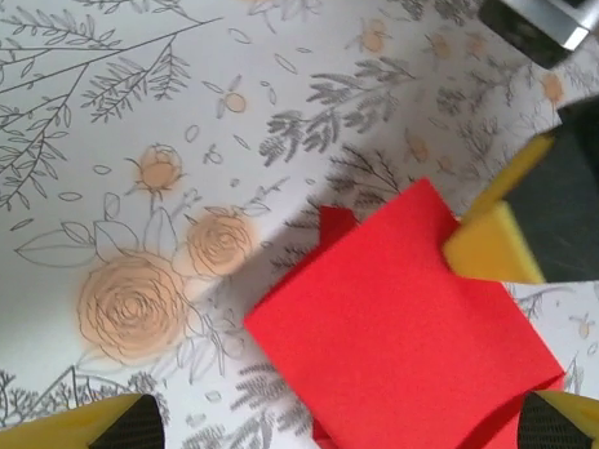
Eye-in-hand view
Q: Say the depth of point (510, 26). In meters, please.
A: 0.192
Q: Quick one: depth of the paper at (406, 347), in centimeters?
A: 20.0
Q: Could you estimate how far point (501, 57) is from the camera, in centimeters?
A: 30.9
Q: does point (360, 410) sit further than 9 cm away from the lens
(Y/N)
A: Y.
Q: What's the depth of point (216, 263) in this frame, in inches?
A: 8.3
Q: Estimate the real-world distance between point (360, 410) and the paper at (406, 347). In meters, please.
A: 0.031
